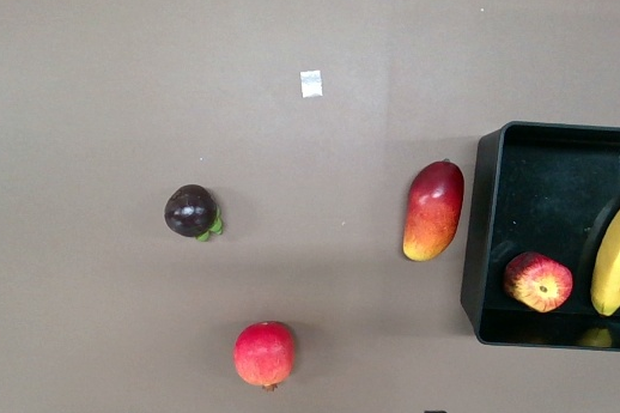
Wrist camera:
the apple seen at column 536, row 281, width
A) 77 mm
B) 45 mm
A
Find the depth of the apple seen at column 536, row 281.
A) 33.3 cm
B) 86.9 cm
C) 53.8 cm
C
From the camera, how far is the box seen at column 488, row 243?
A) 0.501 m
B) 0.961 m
A
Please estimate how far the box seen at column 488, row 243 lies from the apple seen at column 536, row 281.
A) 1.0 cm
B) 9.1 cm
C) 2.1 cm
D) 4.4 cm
B
